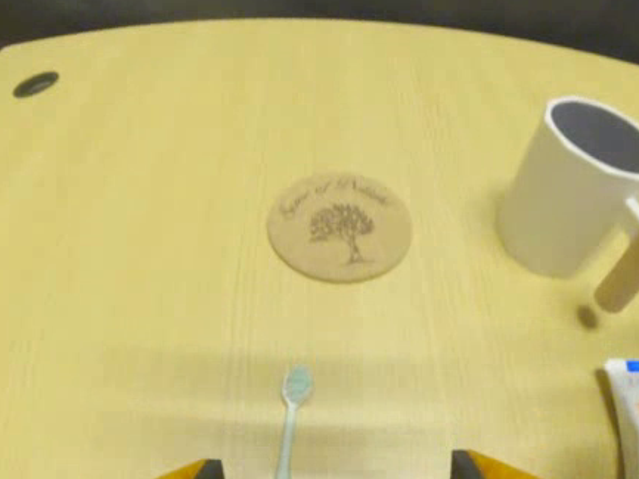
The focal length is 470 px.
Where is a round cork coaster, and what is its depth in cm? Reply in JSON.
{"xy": [335, 215], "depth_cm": 30.9}
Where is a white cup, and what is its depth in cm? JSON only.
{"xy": [592, 167], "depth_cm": 21.9}
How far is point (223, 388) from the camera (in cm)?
23.5
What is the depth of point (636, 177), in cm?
21.4
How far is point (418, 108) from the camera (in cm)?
40.9
